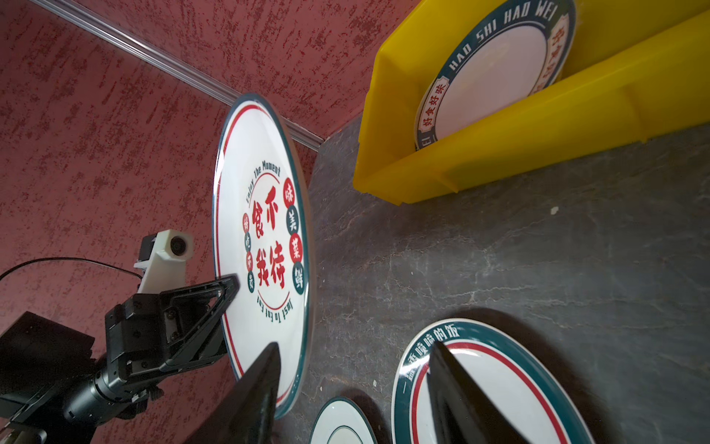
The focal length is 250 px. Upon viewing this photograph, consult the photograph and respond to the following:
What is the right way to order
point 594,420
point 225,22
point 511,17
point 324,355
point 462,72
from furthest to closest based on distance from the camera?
point 225,22
point 324,355
point 462,72
point 511,17
point 594,420

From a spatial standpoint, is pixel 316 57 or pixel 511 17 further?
pixel 316 57

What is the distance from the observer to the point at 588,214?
0.666ft

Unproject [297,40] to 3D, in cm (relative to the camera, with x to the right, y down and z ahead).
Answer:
(-10.8, -34.0, 51.2)

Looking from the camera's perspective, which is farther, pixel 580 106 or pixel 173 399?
pixel 173 399

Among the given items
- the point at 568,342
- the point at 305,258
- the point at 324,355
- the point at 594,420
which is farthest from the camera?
the point at 324,355

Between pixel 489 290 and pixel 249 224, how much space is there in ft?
0.79

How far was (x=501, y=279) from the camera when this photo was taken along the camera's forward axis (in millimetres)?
244

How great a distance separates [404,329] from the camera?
322 millimetres

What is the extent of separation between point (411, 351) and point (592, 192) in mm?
222

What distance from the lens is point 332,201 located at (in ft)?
2.04

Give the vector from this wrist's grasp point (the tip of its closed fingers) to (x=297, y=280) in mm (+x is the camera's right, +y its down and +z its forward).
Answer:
(-33, -15, 56)

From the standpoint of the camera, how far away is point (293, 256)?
6.07 inches

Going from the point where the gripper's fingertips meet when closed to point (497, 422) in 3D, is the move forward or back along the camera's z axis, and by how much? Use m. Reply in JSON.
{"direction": "back", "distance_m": 0.039}

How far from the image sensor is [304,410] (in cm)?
45.2

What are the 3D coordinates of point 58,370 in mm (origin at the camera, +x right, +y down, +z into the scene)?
(-260, 127, 221)

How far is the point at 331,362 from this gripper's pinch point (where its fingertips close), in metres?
0.38

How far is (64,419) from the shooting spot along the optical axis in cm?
23.4

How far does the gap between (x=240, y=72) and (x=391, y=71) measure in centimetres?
44.9

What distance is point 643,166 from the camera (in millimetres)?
185

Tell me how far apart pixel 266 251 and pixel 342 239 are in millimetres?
339

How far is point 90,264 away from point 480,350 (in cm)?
78.6

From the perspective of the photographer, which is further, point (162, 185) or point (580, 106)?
point (162, 185)

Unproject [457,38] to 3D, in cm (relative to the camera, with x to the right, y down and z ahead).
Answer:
(15.3, -23.8, 35.3)

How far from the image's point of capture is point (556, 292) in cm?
20.6

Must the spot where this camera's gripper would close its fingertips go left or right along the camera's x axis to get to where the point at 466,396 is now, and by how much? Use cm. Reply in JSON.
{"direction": "right", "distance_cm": 2.9}

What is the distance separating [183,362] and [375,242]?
293mm
